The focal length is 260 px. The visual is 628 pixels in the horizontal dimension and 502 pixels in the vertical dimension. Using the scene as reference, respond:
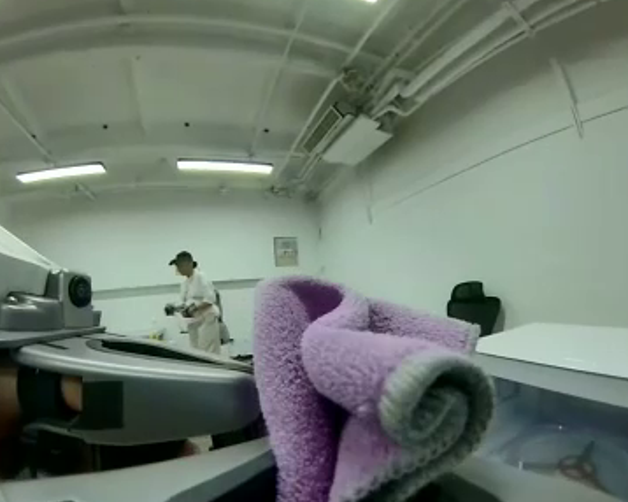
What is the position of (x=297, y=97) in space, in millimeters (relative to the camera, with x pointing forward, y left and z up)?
(3125, 225, 1856)

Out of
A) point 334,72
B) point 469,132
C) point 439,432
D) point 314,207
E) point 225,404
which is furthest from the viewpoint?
point 314,207

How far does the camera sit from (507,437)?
0.33 metres

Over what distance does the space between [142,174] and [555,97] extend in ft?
16.54

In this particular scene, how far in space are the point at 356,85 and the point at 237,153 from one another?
1996mm

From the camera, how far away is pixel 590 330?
0.913 feet

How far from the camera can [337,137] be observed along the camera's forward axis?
3.18 m

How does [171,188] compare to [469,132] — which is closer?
[469,132]

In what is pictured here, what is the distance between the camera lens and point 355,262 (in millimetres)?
3962

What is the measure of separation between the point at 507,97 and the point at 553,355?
2.52 metres

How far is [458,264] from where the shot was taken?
7.388ft

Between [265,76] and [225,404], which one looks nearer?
[225,404]

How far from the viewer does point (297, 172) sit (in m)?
4.56

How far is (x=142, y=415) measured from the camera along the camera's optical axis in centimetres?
7.7

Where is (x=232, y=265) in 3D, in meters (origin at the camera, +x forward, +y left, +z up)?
(4.509, 1.391, -0.228)

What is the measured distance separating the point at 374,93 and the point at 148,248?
386.1 cm

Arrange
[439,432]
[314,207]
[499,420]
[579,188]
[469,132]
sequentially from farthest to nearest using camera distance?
[314,207] > [469,132] > [579,188] > [499,420] > [439,432]

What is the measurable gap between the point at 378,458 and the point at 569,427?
0.61 m

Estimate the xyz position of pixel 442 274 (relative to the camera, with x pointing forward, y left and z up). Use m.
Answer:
(2.418, -1.258, -0.200)

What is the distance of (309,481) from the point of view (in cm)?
5.9

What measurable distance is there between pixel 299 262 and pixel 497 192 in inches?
141.66

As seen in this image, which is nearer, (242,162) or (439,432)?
(439,432)

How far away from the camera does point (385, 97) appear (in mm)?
2490
